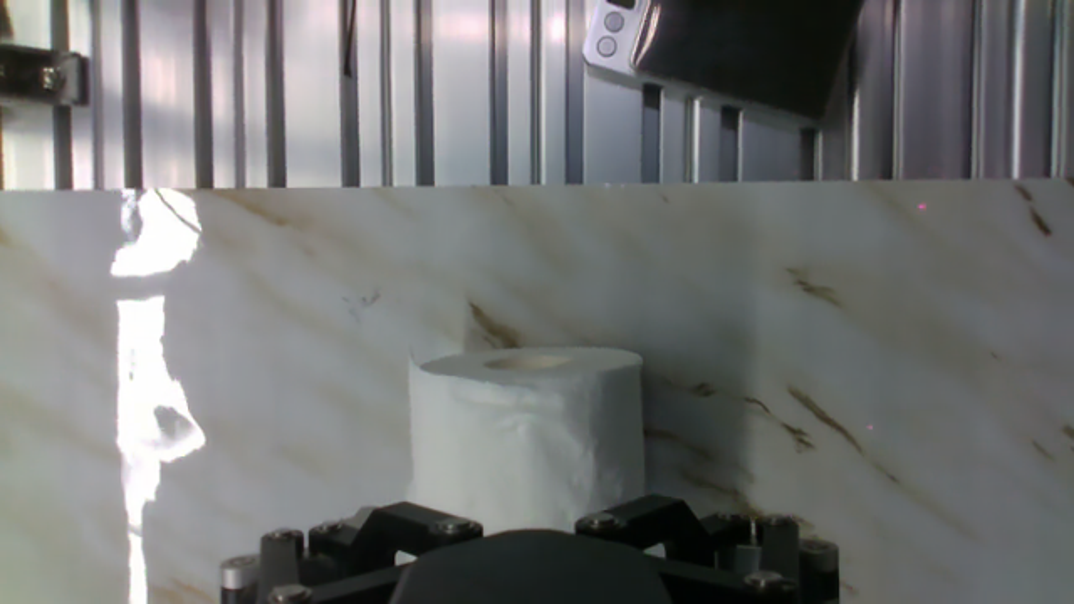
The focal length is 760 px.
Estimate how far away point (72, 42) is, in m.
0.412
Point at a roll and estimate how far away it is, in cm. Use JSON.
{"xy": [527, 442], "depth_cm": 30.5}
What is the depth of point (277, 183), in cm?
41.0
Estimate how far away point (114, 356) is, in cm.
41.6
